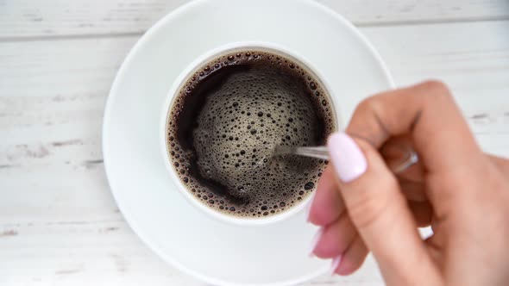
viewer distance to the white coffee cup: 12 in.
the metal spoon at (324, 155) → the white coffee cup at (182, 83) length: 3 in.
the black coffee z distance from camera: 13 in.
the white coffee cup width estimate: 3 in.
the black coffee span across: 3 in.
